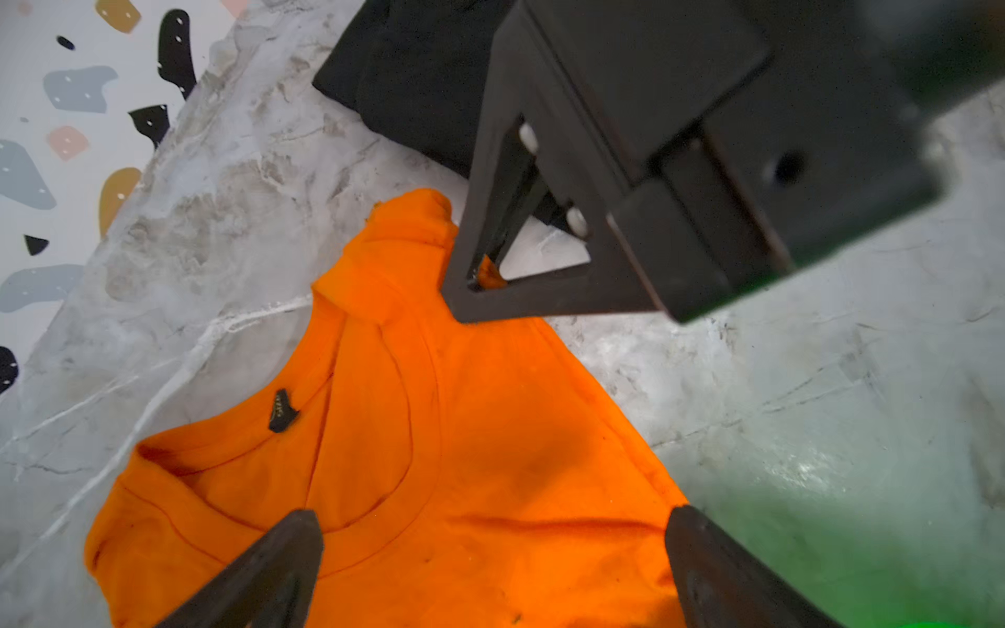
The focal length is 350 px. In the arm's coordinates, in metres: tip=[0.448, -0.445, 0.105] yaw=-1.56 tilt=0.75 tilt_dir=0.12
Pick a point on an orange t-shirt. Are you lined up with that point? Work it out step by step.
Orange t-shirt: at (490, 493)
Spot straight below the gripper: (513, 484)
Gap right in the picture ≈ -0.011 m
Gap up in the picture ≈ -0.003 m
Picture right, in the arm's axes = (cos(yaw), sin(yaw)) = (cos(-1.56), sin(-1.56)) = (0.011, -1.000)
Picture up, in the arm's axes = (-sin(yaw), cos(yaw)) = (1.000, 0.011)
Move = gap right × picture right + gap up × picture up = -0.011 × (0.011, -1.000) + (-0.003) × (1.000, 0.011) = (-0.003, 0.011) m
New position = tip + move = (0.448, -0.445) + (-0.003, 0.011) = (0.445, -0.434) m
Length of the move = √((-0.003)² + 0.011²) = 0.011 m
Lined up (within 0.02 m)? 0.011 < 0.02, so yes
